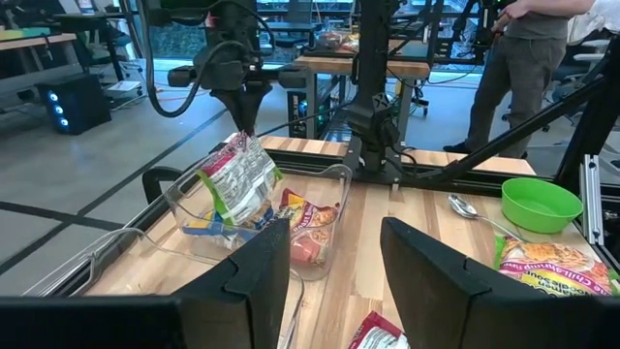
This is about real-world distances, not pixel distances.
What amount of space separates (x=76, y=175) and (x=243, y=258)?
2.948 metres

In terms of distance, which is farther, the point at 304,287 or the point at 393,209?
the point at 393,209

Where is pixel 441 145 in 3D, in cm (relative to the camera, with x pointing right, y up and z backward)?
(108.4, 26.7, -262.5)

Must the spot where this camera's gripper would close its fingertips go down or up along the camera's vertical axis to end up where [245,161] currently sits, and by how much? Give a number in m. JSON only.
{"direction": "up", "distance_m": 0.041}

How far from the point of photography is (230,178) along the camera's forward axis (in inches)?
16.04

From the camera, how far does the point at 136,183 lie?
229.4 cm

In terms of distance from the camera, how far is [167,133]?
3.095m

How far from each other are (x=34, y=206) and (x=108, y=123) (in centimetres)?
155.6

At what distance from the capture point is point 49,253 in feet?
5.513

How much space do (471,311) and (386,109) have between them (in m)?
0.552

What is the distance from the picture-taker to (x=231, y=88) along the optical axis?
35.3 cm

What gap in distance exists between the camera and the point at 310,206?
521 millimetres

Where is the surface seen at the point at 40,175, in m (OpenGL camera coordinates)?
(-2.107, 0.014, -2.407)

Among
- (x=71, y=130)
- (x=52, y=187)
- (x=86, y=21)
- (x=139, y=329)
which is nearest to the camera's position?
(x=139, y=329)

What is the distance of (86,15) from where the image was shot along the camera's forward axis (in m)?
3.505

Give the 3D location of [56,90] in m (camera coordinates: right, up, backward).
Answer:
(-2.397, 0.817, -2.915)

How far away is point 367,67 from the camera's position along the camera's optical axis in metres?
0.557

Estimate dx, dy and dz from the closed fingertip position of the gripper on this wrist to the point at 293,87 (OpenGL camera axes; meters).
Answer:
(-0.033, 0.130, -0.277)

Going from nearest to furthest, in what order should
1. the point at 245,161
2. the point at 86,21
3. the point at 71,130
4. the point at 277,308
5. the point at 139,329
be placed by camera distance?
1. the point at 139,329
2. the point at 277,308
3. the point at 245,161
4. the point at 71,130
5. the point at 86,21

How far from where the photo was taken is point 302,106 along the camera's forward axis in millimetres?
2546

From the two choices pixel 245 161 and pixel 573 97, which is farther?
pixel 573 97

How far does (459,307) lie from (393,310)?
37.8cm

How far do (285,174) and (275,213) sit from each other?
18.8 centimetres

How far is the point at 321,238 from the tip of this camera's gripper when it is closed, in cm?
35.6

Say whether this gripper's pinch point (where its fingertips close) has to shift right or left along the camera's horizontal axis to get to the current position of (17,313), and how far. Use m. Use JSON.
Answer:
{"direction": "left", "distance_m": 0.043}

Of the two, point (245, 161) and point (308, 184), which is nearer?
point (245, 161)

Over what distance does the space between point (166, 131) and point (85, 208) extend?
4.241ft
